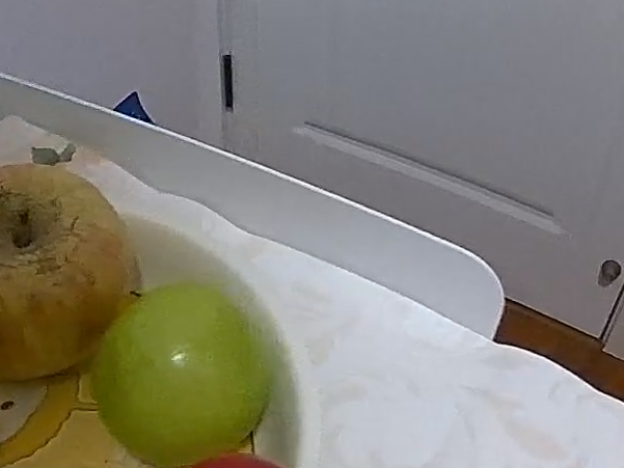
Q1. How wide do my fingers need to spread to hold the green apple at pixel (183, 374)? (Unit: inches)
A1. 2.0 in

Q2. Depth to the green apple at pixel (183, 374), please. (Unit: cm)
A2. 21.2 cm

